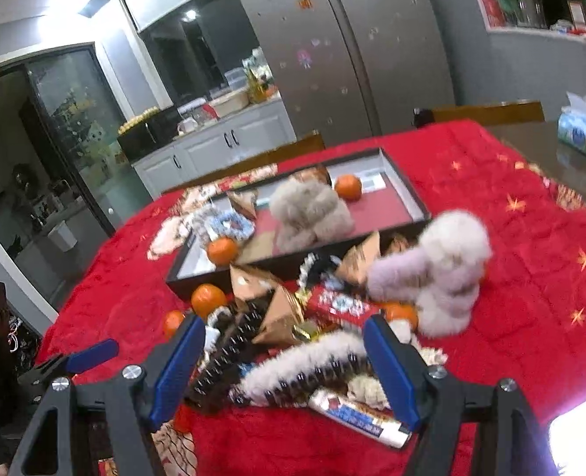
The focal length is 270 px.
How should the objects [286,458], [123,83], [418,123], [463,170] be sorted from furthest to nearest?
[123,83] → [418,123] → [463,170] → [286,458]

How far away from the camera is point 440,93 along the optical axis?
3.546 feet

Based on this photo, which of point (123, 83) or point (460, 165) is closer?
point (460, 165)

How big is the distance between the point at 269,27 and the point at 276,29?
0.031 m

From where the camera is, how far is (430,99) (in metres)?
1.113

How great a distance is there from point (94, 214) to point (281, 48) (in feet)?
5.291

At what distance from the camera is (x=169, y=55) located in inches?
66.92

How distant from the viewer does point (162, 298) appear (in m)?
0.344

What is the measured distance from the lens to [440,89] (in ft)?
3.505

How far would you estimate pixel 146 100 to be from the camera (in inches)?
72.41

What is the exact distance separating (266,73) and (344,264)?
174.8 cm

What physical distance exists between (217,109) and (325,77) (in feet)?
2.823

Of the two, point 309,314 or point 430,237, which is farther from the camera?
point 309,314

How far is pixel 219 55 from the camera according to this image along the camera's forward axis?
1.694m

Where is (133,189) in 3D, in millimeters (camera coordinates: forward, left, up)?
(1980, 1350, 420)

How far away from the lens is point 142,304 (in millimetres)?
347

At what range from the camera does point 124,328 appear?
0.315m

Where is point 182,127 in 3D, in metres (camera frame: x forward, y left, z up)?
(1.751, 0.806, 0.822)

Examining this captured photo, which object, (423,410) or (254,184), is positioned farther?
(254,184)

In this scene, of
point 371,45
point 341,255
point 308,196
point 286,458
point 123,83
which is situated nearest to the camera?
point 286,458

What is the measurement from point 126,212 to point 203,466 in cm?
221.4

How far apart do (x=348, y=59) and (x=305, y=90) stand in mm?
265

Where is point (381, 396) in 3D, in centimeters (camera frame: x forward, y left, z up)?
(15.0, -6.0, -10.5)
